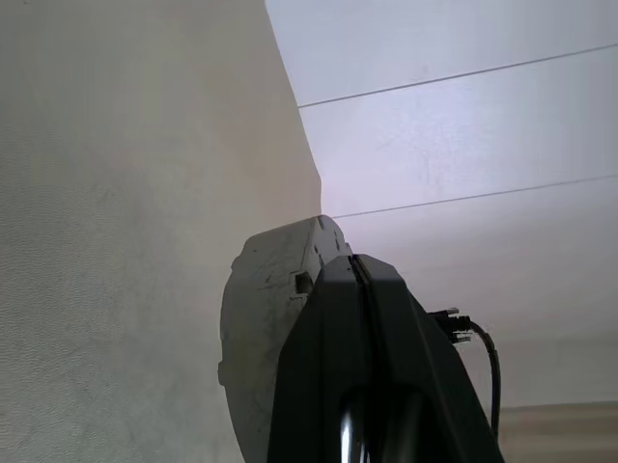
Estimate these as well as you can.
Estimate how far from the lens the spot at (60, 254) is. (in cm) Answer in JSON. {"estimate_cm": 15.0}
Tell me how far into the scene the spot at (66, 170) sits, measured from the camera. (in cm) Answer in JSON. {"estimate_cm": 15.9}
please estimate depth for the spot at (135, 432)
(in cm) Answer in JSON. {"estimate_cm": 17.6}
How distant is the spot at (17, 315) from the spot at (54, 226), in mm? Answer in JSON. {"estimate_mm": 37}
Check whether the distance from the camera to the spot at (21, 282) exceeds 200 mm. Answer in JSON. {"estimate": false}
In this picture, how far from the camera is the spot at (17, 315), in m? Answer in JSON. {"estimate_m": 0.129}
